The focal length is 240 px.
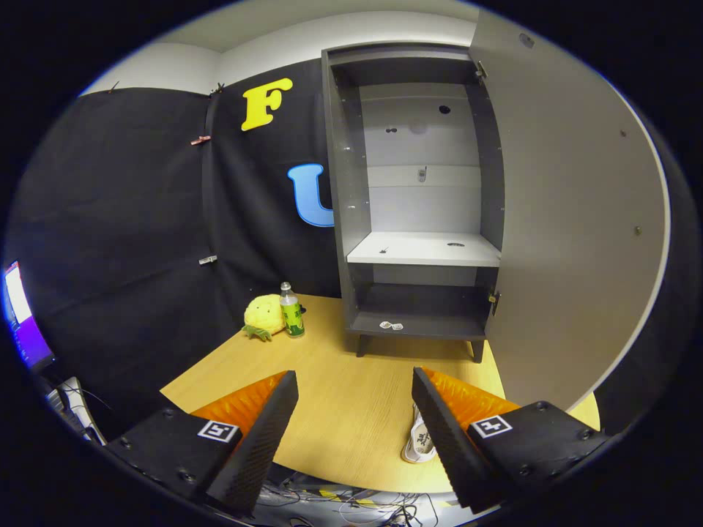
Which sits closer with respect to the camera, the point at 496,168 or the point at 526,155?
the point at 526,155

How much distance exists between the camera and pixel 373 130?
0.658 m

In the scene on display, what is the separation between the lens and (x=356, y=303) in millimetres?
646

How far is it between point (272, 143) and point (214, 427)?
43.86 inches

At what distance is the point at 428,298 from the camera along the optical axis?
2.312 feet

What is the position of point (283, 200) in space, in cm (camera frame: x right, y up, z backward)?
(-29.2, 31.2, -97.8)

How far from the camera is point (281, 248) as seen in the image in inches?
41.34

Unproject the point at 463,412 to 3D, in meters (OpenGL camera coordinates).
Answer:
(0.050, -0.076, -0.079)

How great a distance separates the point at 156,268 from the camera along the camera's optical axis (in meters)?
0.777

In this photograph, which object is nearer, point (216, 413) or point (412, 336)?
point (216, 413)

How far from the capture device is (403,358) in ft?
2.015

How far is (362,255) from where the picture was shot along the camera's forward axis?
1.774 feet

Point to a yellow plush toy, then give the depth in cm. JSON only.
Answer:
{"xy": [264, 315], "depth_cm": 76.6}

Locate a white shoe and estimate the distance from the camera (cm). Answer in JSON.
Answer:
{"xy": [419, 441], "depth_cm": 30.8}

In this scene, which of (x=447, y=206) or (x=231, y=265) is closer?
(x=447, y=206)

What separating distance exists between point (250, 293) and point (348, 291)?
2.610 feet

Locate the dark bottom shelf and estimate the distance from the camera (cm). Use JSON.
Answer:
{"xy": [419, 322], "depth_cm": 59.2}

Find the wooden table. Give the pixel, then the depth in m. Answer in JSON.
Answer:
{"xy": [350, 410], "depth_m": 0.455}

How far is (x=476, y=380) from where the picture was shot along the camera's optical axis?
18.89 inches

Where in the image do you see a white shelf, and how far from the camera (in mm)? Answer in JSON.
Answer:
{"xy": [424, 249], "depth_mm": 544}

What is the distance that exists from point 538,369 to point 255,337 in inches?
32.07

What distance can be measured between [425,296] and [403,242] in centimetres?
22.6

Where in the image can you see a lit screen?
(24, 316)
